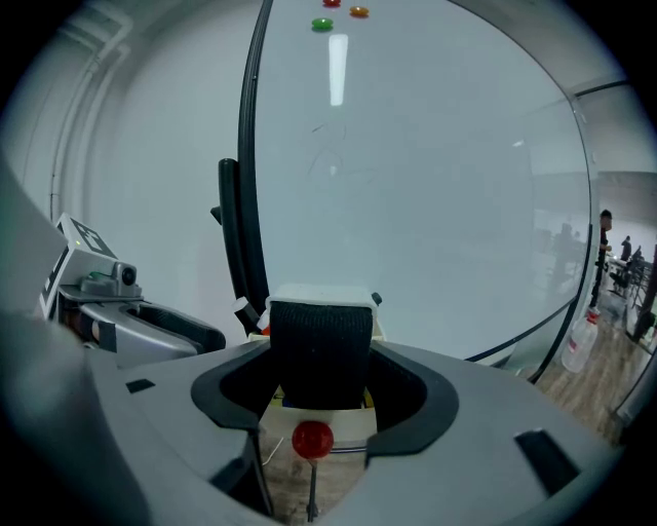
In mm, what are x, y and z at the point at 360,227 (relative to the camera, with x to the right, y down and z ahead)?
(34, -36, 153)

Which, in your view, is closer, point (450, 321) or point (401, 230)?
point (401, 230)

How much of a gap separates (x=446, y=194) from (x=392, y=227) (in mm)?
77

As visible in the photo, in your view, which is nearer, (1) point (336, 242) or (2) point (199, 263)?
(1) point (336, 242)

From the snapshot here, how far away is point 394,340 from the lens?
18.6 centimetres

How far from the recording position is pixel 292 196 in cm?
14.7

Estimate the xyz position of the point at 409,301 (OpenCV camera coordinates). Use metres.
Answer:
(0.099, 0.047, 0.173)

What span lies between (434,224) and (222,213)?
9.07 inches

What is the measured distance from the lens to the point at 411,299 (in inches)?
6.77

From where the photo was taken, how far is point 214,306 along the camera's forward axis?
19.5cm

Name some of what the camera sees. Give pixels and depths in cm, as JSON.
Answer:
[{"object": "eraser", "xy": [320, 354], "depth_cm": 8.2}, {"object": "whiteboard", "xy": [431, 186], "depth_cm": 13.9}]

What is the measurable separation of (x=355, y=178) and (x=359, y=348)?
0.147m

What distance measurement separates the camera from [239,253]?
0.503 ft

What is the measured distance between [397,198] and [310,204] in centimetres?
9.0

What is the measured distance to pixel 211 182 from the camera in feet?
0.494

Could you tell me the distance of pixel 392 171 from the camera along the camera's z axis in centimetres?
13.8

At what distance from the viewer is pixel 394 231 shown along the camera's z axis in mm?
153
